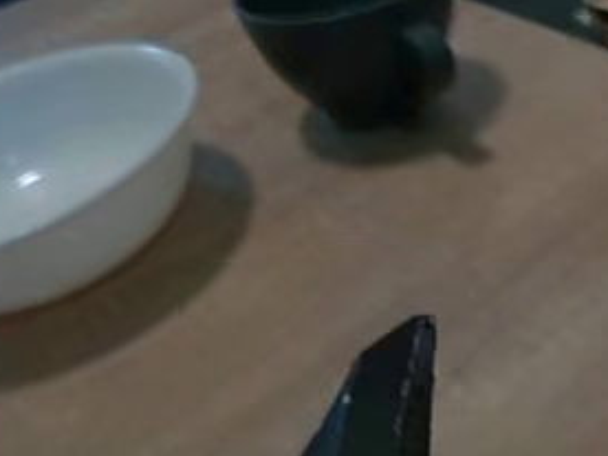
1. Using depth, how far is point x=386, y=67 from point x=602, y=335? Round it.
16 cm
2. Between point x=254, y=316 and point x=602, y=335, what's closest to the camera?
point x=602, y=335
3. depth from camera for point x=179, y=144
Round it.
36 cm
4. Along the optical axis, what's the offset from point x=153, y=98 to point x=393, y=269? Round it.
-10 cm
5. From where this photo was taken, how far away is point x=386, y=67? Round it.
37 cm
